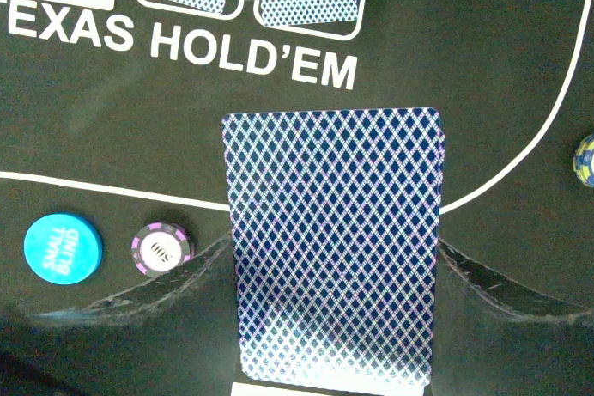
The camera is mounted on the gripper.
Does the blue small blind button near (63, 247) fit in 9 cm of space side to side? yes
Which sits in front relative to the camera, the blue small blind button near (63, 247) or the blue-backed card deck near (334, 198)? the blue-backed card deck
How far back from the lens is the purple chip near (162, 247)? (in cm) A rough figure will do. 25 cm
